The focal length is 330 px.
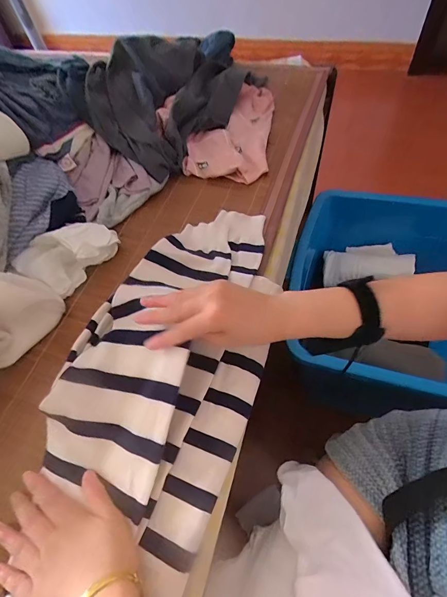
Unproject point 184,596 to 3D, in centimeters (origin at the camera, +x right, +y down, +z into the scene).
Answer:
(-3.4, 26.2, 28.9)

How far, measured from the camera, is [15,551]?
307mm

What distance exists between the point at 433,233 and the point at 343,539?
69.6cm

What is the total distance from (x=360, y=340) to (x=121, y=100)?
586 mm

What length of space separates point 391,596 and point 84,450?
0.334 m

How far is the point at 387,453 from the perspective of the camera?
0.407m

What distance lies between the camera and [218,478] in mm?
331

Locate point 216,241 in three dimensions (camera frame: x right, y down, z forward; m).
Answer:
(-0.011, -0.088, 0.502)

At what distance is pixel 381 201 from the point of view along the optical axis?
0.746 metres

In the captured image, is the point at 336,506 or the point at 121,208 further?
the point at 121,208

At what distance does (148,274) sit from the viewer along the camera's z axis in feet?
1.460

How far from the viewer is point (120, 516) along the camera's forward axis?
31.0cm

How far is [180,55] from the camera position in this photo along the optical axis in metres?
0.699

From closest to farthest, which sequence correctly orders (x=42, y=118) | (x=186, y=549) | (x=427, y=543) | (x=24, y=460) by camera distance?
1. (x=186, y=549)
2. (x=427, y=543)
3. (x=24, y=460)
4. (x=42, y=118)

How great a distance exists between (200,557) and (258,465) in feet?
1.502

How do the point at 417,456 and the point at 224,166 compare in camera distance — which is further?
the point at 224,166

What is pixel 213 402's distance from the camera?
1.210 ft

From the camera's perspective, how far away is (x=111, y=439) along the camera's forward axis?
1.110 feet

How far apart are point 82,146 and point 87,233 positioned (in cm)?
21.6

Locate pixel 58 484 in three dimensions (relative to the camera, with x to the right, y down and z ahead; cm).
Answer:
(-16.8, 18.9, 33.4)

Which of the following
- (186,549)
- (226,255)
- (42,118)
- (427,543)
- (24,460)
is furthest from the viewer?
(42,118)

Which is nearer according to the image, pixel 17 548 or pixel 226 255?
pixel 17 548

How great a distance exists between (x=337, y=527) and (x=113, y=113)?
28.04 inches
